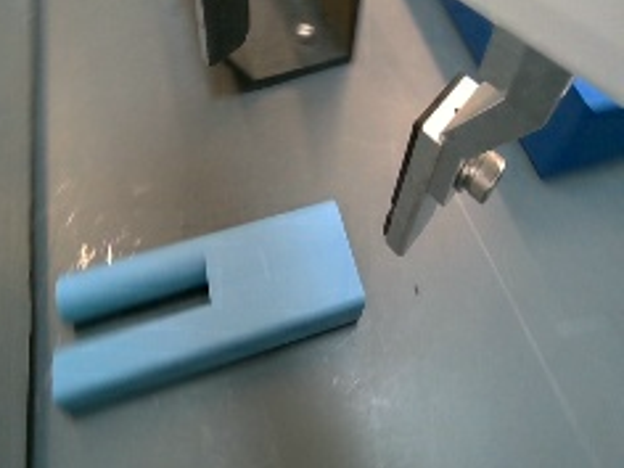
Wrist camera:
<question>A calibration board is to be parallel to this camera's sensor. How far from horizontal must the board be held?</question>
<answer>around 31 deg</answer>
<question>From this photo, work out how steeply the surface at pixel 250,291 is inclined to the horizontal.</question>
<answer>around 1 deg</answer>
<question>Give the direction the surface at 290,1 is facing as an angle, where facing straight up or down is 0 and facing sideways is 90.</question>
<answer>around 1 deg</answer>
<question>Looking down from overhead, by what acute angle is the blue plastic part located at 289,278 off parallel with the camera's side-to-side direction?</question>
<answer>around 17 deg</answer>
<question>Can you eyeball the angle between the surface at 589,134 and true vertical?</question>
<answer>around 0 deg</answer>
